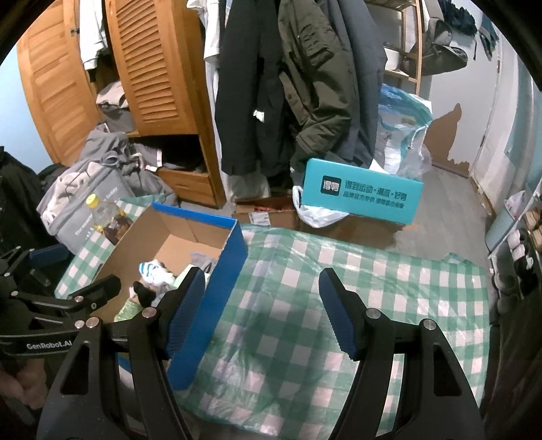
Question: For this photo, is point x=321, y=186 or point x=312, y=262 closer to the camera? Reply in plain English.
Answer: Going with point x=312, y=262.

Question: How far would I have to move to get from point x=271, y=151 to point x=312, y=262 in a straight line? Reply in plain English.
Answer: roughly 0.362 meters

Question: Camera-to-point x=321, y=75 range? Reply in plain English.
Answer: Somewhere near 0.410 meters.

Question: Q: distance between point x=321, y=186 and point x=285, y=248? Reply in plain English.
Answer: It comes to 0.221 meters.

